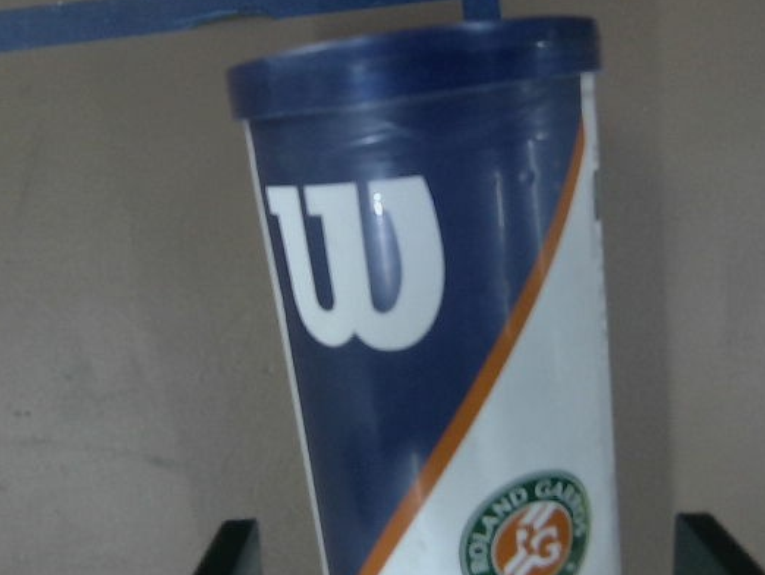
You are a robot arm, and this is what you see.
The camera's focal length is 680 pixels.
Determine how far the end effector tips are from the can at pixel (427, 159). 92 mm.
